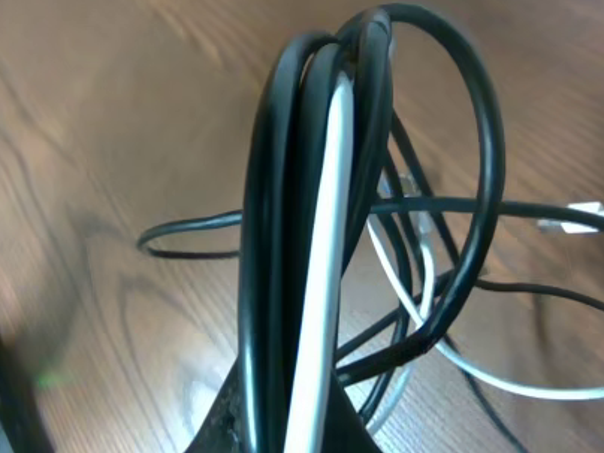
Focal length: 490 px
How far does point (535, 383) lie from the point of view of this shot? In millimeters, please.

300 mm or so.

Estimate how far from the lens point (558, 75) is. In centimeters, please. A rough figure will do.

I'd estimate 33 cm.

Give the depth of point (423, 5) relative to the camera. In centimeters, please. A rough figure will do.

Roughly 39 cm from the viewpoint.

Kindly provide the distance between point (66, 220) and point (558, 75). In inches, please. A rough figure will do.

Somewhere around 18 in.

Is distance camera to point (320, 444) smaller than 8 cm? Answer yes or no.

Yes.

